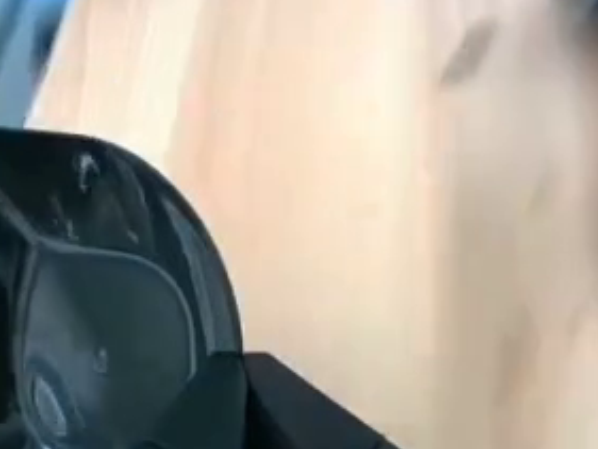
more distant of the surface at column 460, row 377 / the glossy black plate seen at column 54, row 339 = the surface at column 460, row 377
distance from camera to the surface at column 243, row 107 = 27.0 cm
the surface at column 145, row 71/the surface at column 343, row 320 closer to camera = the surface at column 343, row 320
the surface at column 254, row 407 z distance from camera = 8.6 cm
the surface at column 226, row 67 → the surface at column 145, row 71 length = 4.2 cm
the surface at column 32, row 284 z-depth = 14.1 cm
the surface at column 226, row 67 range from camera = 28.5 cm
